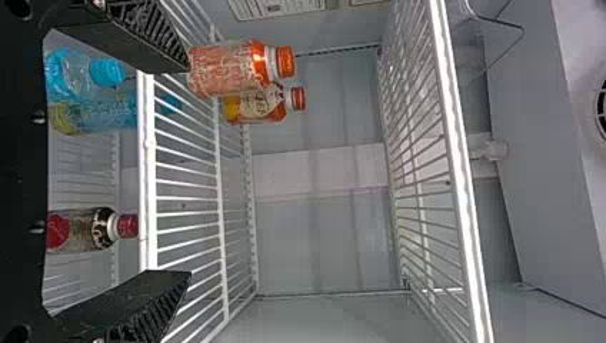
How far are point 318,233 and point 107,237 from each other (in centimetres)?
35.6

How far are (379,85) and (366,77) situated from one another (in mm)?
32

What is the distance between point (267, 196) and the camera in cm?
62.0

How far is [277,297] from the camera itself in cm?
56.2

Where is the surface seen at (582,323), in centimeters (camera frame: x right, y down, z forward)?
(32.1, 18.0, 36.1)

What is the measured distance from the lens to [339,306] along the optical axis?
1.618 feet

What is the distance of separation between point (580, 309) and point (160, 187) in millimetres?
728

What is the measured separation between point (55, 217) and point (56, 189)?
0.827ft

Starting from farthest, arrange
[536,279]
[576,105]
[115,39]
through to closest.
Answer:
[536,279]
[576,105]
[115,39]

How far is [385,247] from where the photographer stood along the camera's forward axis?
60.3cm

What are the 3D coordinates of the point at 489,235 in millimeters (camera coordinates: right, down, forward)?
(336, 121, 571)

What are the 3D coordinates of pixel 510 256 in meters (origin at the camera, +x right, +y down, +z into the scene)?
(0.369, 0.157, 0.560)

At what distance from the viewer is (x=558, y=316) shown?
0.39 m

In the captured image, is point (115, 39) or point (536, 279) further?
point (536, 279)

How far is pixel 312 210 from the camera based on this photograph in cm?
61.9

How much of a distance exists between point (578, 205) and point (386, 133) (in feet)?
1.00

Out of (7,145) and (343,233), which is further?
(343,233)

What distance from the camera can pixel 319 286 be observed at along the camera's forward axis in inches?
23.87

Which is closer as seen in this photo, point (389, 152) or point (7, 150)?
point (7, 150)

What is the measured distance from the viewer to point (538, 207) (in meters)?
0.47

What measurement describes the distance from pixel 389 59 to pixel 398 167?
188mm

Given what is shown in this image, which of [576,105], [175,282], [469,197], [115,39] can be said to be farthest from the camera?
[576,105]

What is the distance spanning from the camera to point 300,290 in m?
0.61
